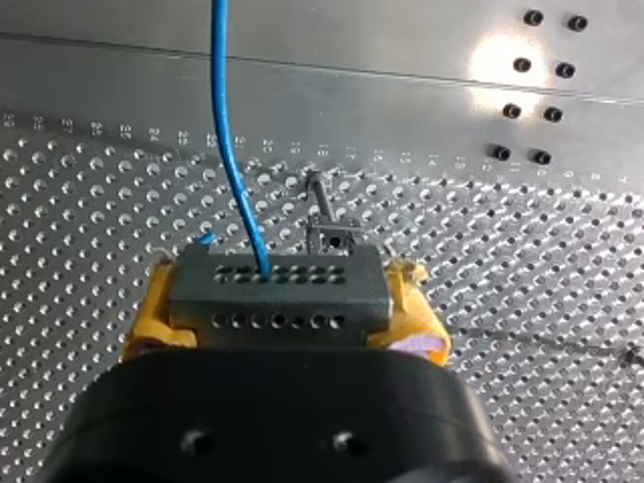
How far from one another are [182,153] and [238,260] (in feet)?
1.046

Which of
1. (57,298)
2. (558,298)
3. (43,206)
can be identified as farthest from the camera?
(558,298)

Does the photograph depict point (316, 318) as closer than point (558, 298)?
Yes

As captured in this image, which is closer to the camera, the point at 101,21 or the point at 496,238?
the point at 101,21

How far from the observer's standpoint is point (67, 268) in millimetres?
450

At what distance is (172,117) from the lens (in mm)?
416

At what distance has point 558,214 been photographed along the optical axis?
467 mm

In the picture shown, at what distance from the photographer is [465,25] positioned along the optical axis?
0.412 metres

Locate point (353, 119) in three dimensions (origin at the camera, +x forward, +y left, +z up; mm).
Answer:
(428, -22, 86)

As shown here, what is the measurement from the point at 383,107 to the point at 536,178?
12.6cm

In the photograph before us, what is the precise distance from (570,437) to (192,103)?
0.427 meters

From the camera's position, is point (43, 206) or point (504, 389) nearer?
point (43, 206)

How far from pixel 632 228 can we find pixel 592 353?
0.363 ft

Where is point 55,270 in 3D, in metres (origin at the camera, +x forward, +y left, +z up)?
(0.449, 0.204, -0.022)

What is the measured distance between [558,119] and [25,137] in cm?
37.4

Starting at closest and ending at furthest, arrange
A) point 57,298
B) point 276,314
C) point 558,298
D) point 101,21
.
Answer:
1. point 276,314
2. point 101,21
3. point 57,298
4. point 558,298

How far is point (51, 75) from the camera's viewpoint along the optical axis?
399 millimetres

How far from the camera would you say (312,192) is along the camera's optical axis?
0.444m

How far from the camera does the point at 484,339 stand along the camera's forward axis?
502 millimetres

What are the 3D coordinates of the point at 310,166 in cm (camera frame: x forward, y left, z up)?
(43.7, 0.8, 5.5)

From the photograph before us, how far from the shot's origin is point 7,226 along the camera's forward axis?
434mm

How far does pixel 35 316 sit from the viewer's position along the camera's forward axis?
462 mm

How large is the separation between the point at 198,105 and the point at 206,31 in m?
0.049
